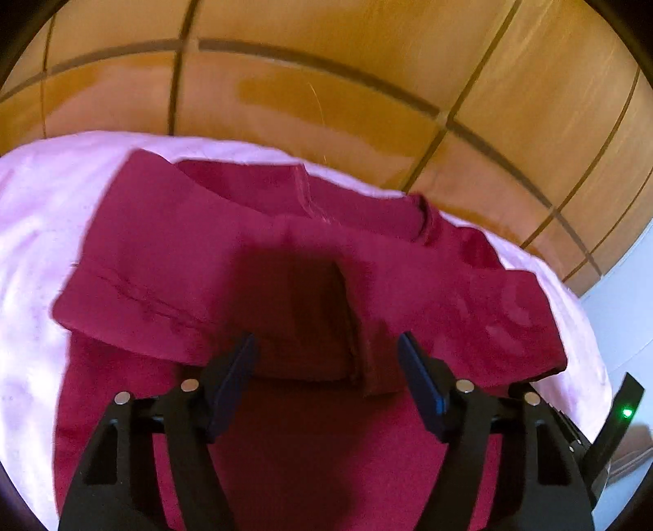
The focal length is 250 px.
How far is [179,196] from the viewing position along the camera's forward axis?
0.533ft

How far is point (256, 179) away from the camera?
0.221 metres

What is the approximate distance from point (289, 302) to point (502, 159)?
45.3 centimetres

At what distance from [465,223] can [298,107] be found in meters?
0.343

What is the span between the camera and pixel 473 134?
314 mm

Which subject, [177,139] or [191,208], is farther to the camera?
[177,139]

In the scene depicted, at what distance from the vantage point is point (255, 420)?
0.112 meters

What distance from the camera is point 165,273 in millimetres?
133

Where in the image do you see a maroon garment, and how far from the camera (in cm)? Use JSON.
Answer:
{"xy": [196, 245], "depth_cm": 15.2}

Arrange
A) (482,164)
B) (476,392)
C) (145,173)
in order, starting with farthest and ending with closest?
1. (482,164)
2. (145,173)
3. (476,392)

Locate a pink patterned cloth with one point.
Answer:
(29, 229)

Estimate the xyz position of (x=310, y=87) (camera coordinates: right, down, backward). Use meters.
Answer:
(-0.019, -0.255, -0.279)

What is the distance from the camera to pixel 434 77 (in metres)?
0.250

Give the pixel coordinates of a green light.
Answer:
(627,412)

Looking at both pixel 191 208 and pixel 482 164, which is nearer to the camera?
pixel 191 208

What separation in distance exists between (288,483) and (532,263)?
631 millimetres

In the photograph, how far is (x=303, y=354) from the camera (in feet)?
0.437

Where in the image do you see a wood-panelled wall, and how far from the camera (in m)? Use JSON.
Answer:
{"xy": [327, 90], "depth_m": 0.283}

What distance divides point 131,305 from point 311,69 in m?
0.338

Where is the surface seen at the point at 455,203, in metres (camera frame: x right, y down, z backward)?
(0.256, -0.135, -0.431)

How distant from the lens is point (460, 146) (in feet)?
1.103
